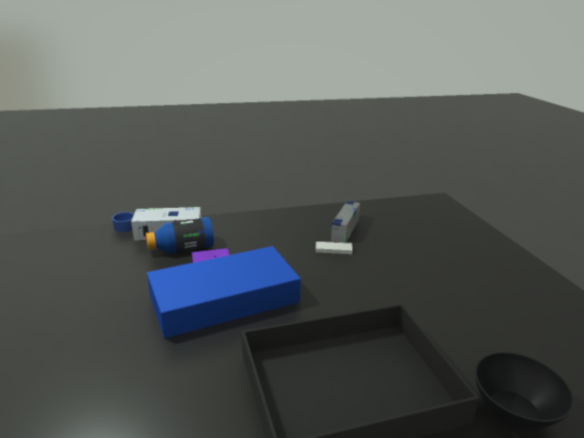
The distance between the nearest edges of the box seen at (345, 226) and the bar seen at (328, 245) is 1 centimeter.
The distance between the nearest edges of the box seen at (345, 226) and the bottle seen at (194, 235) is 23 centimeters.
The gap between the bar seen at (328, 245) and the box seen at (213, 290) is 10 centimeters.
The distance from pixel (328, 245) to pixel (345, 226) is 5 centimeters.
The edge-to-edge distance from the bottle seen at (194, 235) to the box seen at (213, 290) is 9 centimeters.
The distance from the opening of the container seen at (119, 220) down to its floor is 2 centimeters.
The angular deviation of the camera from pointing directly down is 64 degrees.
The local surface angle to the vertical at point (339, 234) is 0 degrees.
